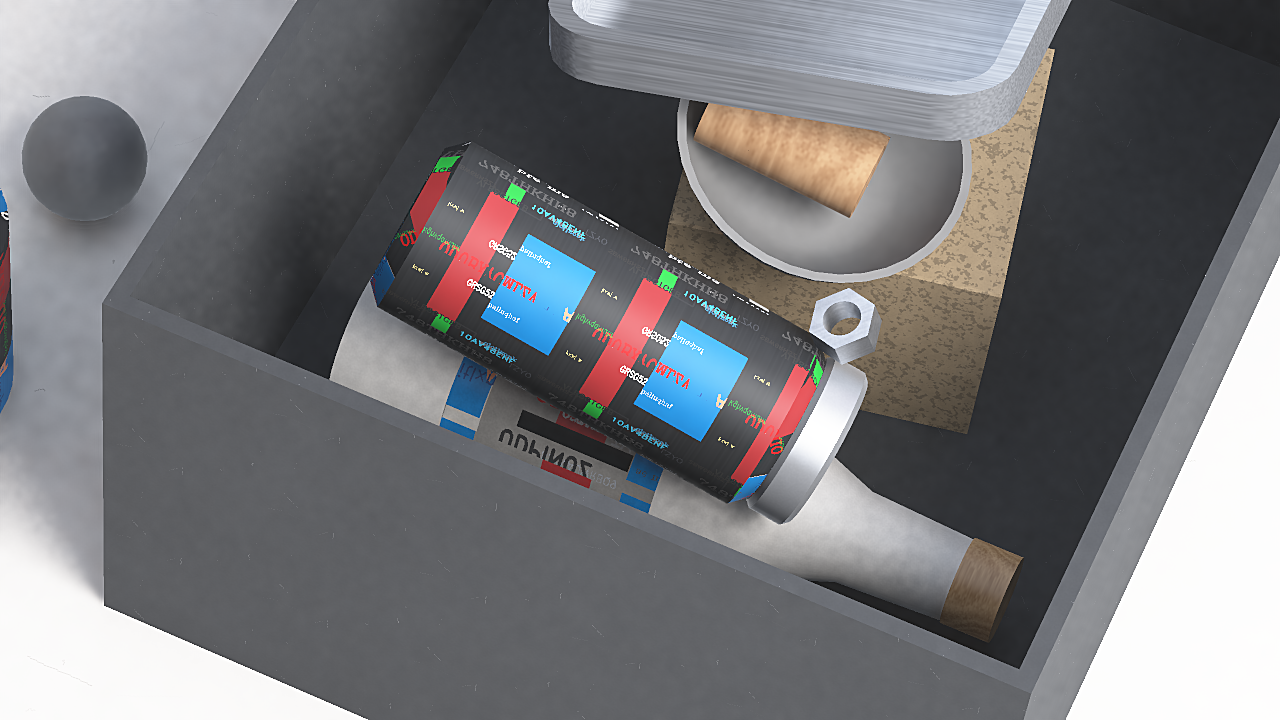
How far would I have to move to get from the cylinder at (x=797, y=152) to the jar at (x=617, y=333) in a straight line?
~0.09m
What depth does the camera see the nut at (x=841, y=310) at?
Maybe 1.53m.
distance camera the jar at (x=617, y=333)
About 1.51m.
I want to know how far the cylinder at (x=797, y=152) is from the camera.
1.56m or so.
distance the ball at (x=84, y=158) and point (x=171, y=74)
Straight line: 0.08m.
What's the distance from my viewpoint to the ball at (x=84, y=158)?
Roughly 1.65m from the viewpoint.
